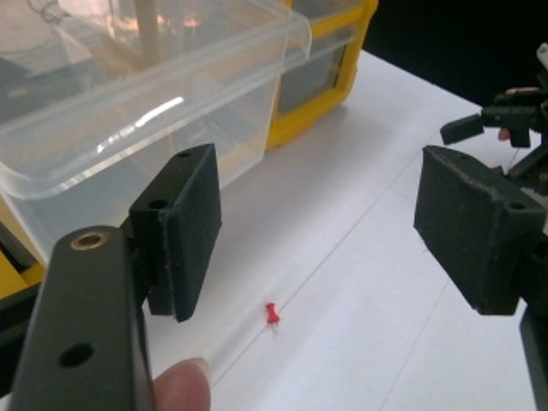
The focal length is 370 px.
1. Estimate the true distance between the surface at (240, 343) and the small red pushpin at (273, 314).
Somewhere around 0.030 meters.
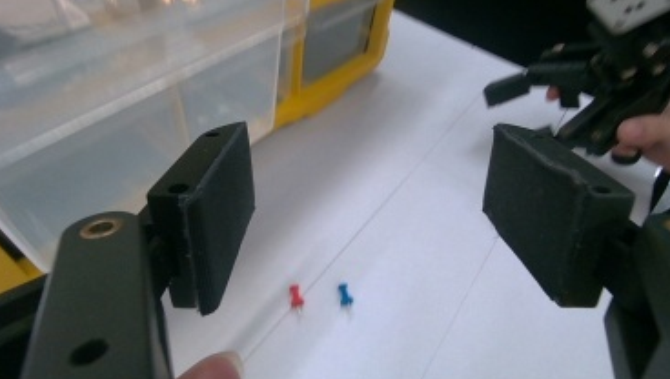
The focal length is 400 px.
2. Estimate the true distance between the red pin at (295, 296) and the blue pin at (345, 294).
Somewhere around 0.034 meters.
